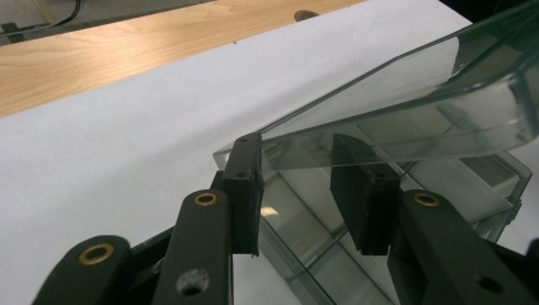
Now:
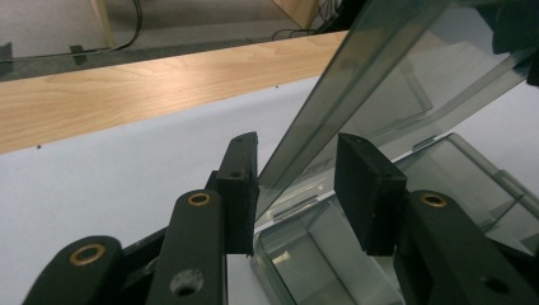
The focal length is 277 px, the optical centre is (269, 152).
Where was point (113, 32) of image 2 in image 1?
[50, 4]
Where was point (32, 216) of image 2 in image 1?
[4, 187]
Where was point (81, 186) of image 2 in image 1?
[50, 154]
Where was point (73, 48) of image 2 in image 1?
[5, 27]
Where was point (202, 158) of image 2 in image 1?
[169, 116]
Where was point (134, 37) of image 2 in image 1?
[75, 9]
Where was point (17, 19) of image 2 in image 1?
out of view
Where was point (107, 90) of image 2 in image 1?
[58, 61]
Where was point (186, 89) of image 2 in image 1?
[142, 53]
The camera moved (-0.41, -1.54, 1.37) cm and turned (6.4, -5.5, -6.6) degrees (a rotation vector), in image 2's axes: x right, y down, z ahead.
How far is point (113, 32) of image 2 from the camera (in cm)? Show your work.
Match in image 1: (50, 4)
Lens distortion: small
With the camera's turn undone = (50, 4) rotated by (-6.4, 5.5, 6.6) degrees = (114, 30)
Disparity in y = 30 − 32 = -2 px, too small to triangulate
Estimated depth ≈ 138.5 cm
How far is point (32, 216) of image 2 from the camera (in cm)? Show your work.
Match in image 1: (4, 187)
Lens distortion: small
With the camera's turn undone = (4, 187) rotated by (-6.4, 5.5, 6.6) degrees = (44, 187)
Disparity in y = 187 − 216 = -29 px
Pixels from centre = 187 − 152 = 35 px
Depth = (focal length × move down − pixels from centre × move ahead) / disparity = (277 × (-1.54) − 35 × 1.37) / (-29) = (-426.58 − 47.95) / (-29) = -474.53 / (-29) = 16.4 cm
